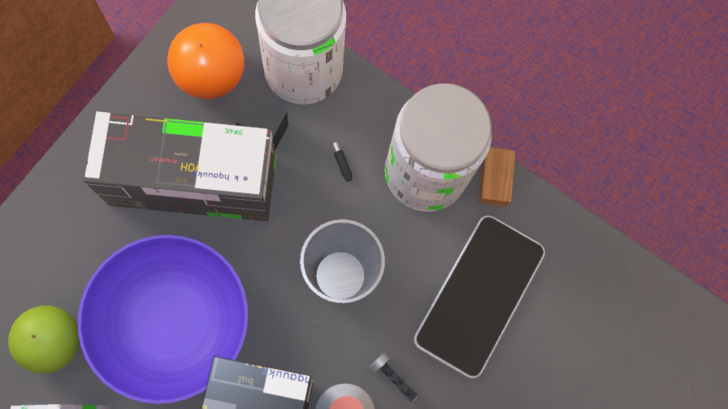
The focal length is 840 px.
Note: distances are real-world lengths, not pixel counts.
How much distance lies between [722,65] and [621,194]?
351 mm

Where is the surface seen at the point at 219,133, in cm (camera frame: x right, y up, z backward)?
(-13.6, 6.7, -79.1)

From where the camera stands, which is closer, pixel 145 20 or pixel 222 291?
pixel 222 291

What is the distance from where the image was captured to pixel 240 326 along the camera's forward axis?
0.81 m

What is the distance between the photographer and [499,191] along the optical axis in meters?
0.87

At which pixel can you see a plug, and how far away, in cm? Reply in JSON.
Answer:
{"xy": [342, 162], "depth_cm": 87.9}

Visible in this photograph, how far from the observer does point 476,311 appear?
0.85 meters

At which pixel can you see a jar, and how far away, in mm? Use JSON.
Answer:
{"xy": [437, 146], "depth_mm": 740}

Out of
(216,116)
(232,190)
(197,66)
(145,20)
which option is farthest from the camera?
(145,20)

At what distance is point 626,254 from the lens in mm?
882

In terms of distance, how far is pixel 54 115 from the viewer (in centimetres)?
157.6

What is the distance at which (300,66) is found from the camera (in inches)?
31.49

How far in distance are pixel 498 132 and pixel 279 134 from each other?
2.687 ft

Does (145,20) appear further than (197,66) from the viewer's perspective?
Yes

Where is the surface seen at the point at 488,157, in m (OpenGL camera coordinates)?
(0.131, 0.050, -0.877)

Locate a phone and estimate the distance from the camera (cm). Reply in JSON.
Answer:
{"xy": [479, 297], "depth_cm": 85.4}

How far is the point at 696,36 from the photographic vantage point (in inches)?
66.30

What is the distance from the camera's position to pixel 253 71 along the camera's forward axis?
35.81 inches

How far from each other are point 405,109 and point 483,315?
9.38 inches

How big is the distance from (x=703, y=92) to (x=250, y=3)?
1078 mm

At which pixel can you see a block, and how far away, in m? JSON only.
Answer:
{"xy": [496, 178], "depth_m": 0.872}
